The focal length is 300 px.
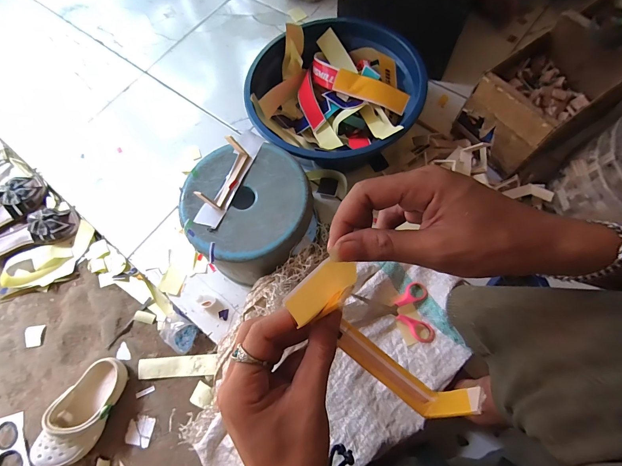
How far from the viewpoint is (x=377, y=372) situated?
230 mm

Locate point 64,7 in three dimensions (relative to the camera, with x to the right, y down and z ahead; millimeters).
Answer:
(-789, -719, 949)

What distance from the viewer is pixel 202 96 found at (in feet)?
2.614

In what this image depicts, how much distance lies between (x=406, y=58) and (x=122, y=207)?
710mm

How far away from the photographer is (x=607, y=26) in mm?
483

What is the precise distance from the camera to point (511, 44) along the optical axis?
792 millimetres

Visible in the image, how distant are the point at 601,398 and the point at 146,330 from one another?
2.582 feet

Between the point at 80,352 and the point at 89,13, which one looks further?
the point at 89,13

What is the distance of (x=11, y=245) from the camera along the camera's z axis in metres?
0.772

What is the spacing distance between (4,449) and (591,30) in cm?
139.7

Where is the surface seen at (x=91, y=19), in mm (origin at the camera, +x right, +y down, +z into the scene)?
(-681, -662, 924)

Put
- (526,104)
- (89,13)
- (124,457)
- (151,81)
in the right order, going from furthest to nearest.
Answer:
(89,13) > (151,81) > (124,457) > (526,104)

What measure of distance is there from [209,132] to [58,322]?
0.602m

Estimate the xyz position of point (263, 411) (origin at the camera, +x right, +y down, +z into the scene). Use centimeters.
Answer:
(-3.0, 11.4, 18.9)

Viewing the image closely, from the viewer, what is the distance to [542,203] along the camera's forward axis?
2.016 ft

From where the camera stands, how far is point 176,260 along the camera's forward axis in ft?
2.147

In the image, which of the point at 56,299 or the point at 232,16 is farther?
the point at 232,16

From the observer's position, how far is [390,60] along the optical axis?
63.5cm

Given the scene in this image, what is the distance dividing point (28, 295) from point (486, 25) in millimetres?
1336

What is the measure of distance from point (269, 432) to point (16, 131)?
1084mm

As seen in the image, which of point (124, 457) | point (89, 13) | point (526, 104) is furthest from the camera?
point (89, 13)

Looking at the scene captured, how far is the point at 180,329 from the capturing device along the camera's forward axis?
672 mm

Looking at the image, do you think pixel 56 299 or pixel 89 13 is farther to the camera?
pixel 89 13
